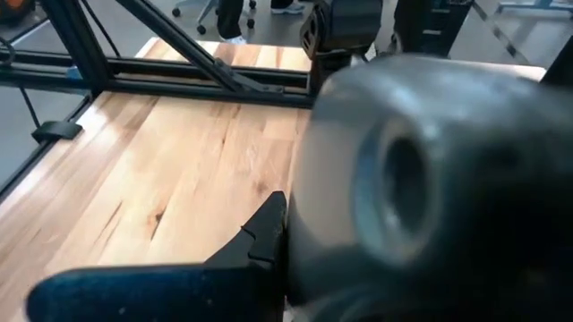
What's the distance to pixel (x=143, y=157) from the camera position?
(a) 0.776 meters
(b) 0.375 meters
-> b
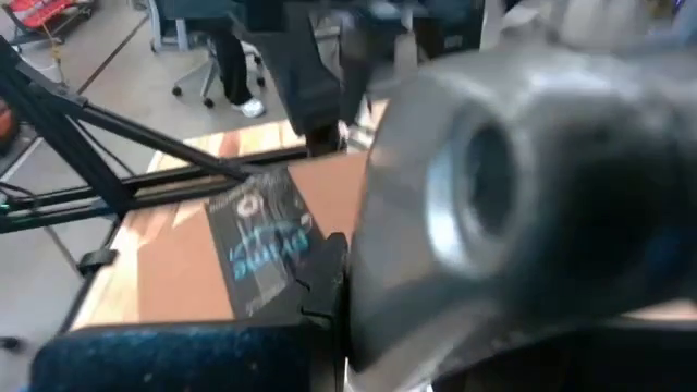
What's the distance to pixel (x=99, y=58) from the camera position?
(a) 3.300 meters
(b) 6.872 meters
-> a
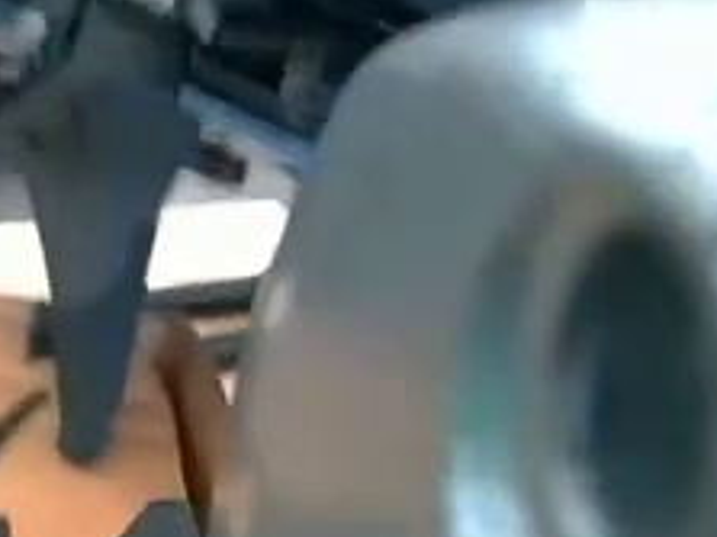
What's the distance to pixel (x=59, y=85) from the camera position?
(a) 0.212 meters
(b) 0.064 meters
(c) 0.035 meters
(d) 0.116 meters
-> a
